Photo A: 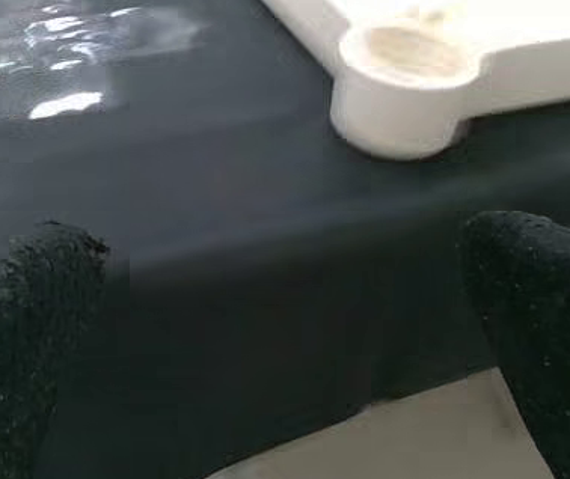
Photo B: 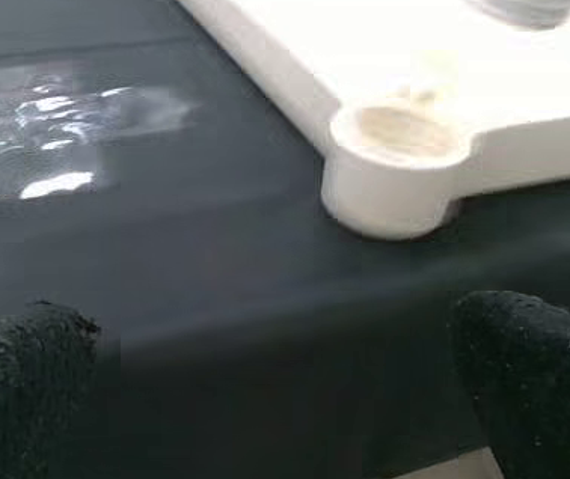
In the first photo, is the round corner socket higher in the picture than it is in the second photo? yes
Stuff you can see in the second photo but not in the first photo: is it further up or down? up
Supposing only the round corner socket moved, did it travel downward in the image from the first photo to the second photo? yes
